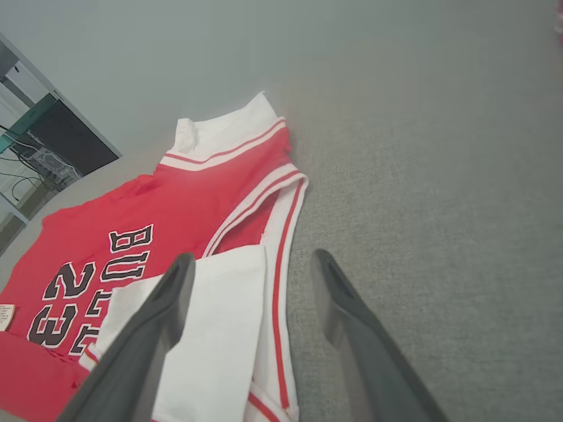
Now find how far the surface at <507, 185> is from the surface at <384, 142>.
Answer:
approx 7.6 cm
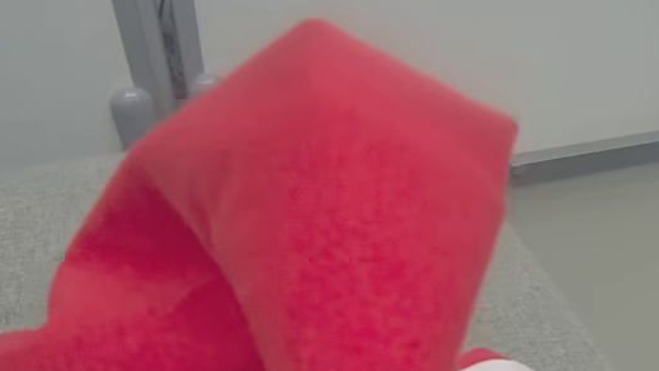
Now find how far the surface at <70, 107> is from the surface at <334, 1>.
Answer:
approx 25.8 cm
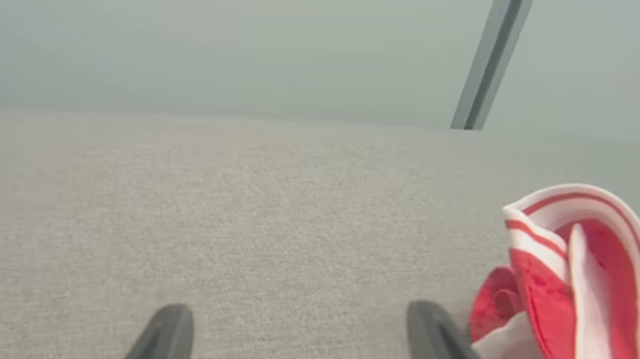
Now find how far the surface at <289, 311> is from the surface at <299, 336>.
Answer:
approx 1.4 cm
